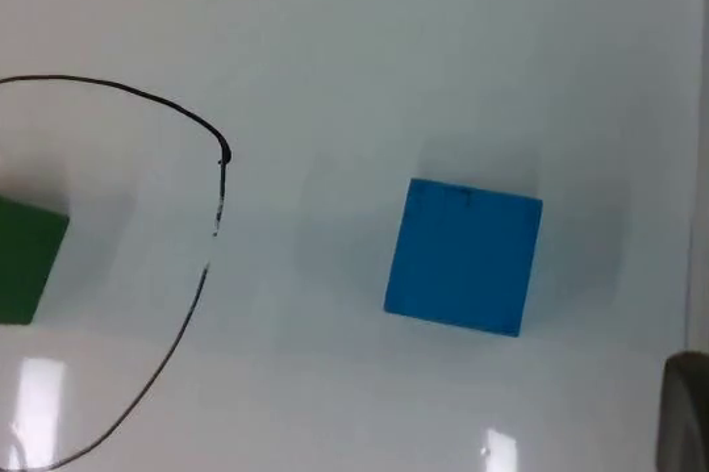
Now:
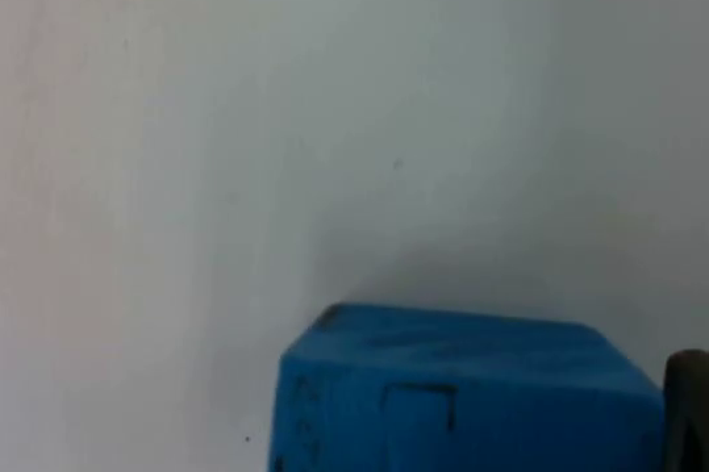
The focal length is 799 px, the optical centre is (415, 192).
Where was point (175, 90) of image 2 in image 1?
[369, 105]
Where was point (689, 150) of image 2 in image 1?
[594, 149]
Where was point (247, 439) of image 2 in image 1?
[383, 260]
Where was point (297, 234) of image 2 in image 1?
[416, 172]
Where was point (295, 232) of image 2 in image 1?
[415, 170]
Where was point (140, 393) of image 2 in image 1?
[337, 236]
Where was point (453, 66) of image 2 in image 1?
[493, 105]
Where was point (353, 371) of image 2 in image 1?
[443, 185]
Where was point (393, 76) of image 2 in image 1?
[466, 107]
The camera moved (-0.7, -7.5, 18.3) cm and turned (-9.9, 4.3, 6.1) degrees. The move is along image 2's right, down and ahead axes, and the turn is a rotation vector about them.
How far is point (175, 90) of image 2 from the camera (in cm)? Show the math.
Same point in image 1: (369, 105)
Lens distortion: small
Without the rotation = (369, 105) rotated by (9.9, -4.3, -6.1) degrees = (289, -31)
Disparity in y = -31 - 90 = -121 px
Pixels from centre = -31 - 192 = -223 px
Depth = (focal length · move down - pixels from centre · move ahead) / disparity = (799 · (-7.5) - (-223) · 18.3) / (-121) = (-5992.5 - (-4080.9)) / (-121) = -1911.6 / (-121) = 15.8 cm
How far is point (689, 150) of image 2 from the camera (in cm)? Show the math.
Same point in image 1: (594, 149)
Lens distortion: small
Without the rotation = (594, 149) rotated by (9.9, -4.3, -6.1) degrees = (523, -6)
Disparity in x = 523 - 689 = -166 px
Pixels from centre = 523 - 415 = 108 px
Depth = (focal length · move right - pixels from centre · move ahead) / disparity = (799 · (-0.7) - 108 · 18.3) / (-166) = (-559.3 - 1976.4) / (-166) = -2535.7 / (-166) = 15.3 cm
